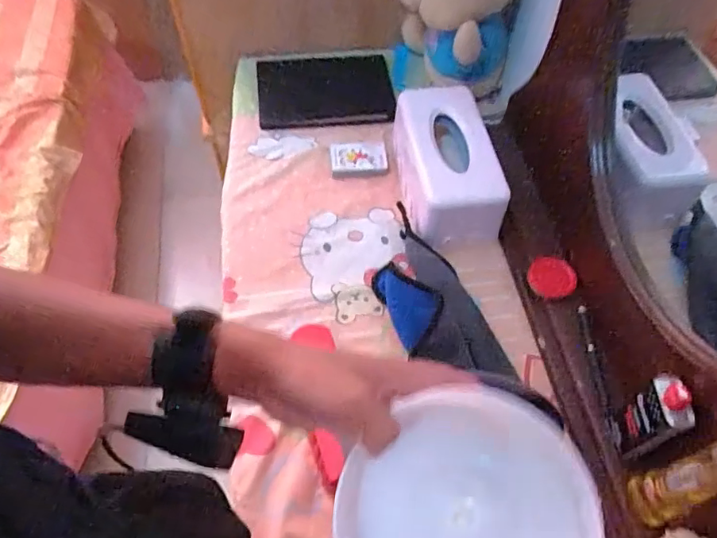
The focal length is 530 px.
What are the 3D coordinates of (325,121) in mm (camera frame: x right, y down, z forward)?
(-56, -250, 923)

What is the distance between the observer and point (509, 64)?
2.787ft

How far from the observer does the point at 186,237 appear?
2.308 m

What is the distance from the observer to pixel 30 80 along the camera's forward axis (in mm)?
1292

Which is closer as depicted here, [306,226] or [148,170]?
[306,226]

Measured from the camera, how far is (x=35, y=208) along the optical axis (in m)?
1.166

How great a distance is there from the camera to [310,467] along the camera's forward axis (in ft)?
1.985

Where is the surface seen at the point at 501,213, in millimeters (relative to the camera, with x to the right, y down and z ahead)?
(192, -74, 715)

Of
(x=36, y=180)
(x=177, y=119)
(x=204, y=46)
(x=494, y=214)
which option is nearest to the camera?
(x=494, y=214)

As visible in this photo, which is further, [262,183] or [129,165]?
[129,165]

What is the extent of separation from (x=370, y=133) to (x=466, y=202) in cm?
26.1

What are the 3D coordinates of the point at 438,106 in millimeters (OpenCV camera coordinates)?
(117, -236, 784)

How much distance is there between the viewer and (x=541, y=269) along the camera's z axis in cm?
69.3

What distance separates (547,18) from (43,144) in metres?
1.057

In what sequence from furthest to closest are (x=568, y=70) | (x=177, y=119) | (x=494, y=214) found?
1. (x=177, y=119)
2. (x=568, y=70)
3. (x=494, y=214)

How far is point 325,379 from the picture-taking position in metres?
0.321

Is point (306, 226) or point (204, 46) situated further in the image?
point (204, 46)

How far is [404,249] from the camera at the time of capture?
0.764 meters

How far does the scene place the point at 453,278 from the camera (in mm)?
707

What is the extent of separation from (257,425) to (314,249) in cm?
26.8

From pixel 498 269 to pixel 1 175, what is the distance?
106.9 centimetres

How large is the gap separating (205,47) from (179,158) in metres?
1.216

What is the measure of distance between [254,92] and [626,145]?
0.621 m
